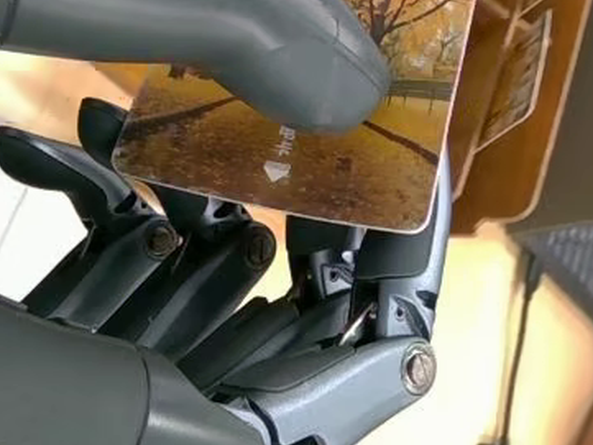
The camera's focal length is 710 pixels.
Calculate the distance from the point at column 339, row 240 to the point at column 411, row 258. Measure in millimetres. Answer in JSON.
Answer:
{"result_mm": 15}
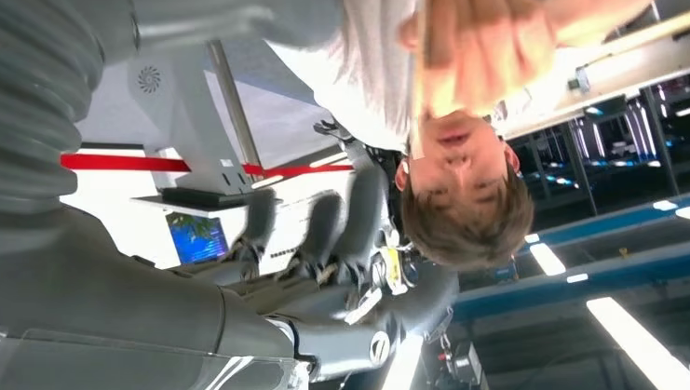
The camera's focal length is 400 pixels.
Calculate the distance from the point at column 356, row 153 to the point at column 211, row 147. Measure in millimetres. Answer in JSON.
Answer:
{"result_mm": 744}
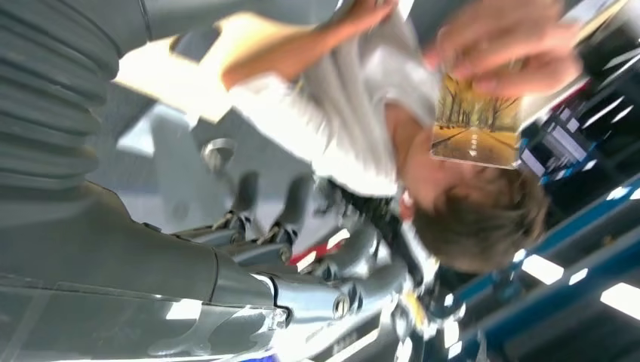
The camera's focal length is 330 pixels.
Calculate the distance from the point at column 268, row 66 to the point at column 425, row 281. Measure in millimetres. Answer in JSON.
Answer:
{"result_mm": 1602}
